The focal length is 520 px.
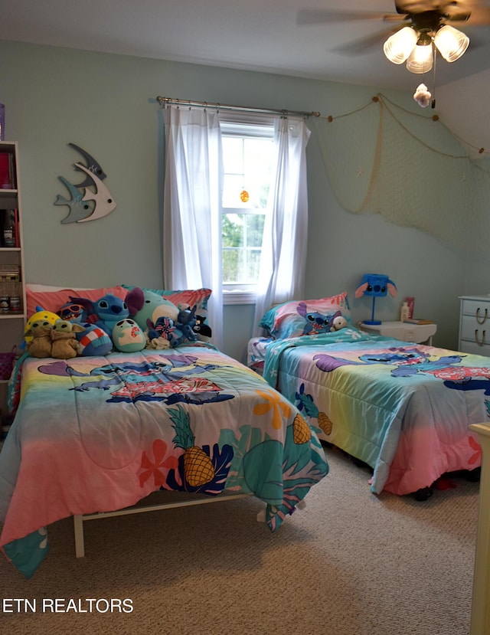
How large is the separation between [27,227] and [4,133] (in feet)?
1.95

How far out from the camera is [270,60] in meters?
3.72

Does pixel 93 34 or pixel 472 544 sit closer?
pixel 472 544

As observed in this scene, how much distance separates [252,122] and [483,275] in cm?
247

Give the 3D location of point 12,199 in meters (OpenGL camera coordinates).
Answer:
(-1.48, 0.75, -3.34)

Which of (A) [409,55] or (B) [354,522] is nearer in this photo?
(B) [354,522]

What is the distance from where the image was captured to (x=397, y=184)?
4.50 m

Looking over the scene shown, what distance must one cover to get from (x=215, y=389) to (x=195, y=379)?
181mm

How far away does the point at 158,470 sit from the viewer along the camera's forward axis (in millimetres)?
1937

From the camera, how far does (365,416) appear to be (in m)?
2.71

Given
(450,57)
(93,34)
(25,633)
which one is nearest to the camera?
(25,633)

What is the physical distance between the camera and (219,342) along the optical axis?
3918 millimetres

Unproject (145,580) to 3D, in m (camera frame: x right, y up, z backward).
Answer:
(-0.35, -0.93, -1.85)

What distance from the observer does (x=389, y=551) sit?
6.70 feet

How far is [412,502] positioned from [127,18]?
302cm

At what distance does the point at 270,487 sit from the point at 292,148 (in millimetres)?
2802

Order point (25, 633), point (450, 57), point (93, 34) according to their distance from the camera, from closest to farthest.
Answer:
point (25, 633) → point (450, 57) → point (93, 34)

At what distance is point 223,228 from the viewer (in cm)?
405

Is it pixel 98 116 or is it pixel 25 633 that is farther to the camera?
pixel 98 116

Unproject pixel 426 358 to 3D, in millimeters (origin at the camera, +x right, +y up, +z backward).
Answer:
(1080, -247, -3119)

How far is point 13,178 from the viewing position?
318cm

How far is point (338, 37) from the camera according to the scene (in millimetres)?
3311

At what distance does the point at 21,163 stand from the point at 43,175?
0.15 m
